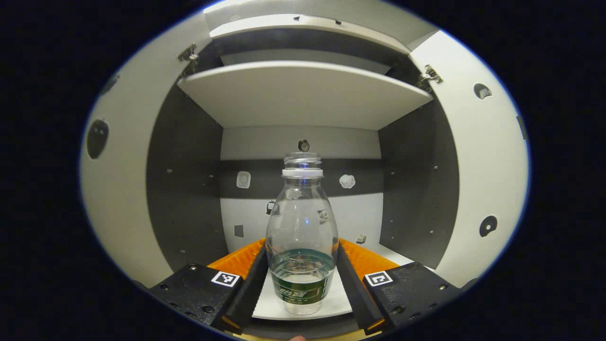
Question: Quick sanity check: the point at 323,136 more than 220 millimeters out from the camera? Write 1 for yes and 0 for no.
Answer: 1

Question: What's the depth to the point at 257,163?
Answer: 389 millimeters.

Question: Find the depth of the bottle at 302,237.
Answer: 101 millimeters.

